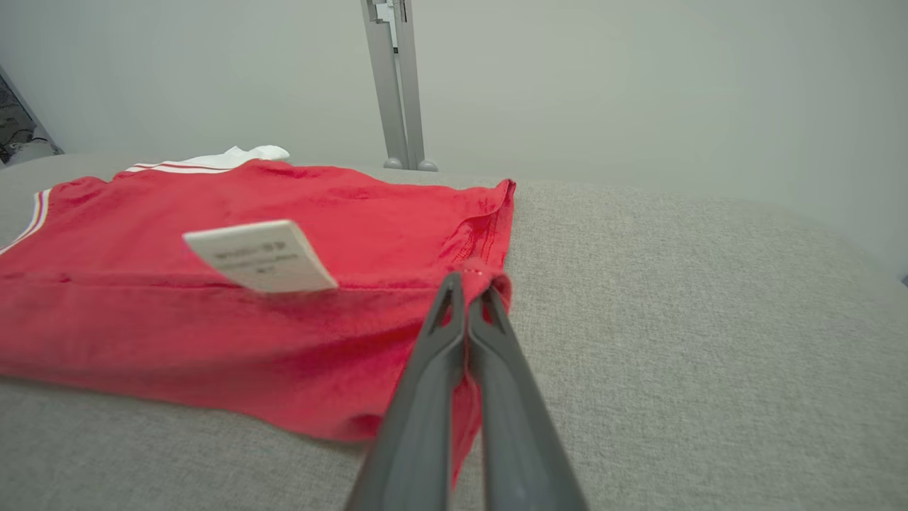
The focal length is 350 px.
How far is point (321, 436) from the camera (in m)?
0.158
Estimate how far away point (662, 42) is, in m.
0.484
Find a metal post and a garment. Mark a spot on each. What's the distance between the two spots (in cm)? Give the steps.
Metal post: at (394, 77), depth ≈ 60.3 cm
Garment: at (213, 319), depth ≈ 17.7 cm
Difference in the image plane ≈ 34.0 cm
Depth difference = 60.3 - 17.7 = 42.6 cm
Distance = sqrt(difference in the image plane^2 + depth difference^2) = sqrt(34.0^2 + 42.6^2) = 54.5 cm
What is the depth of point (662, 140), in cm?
56.9
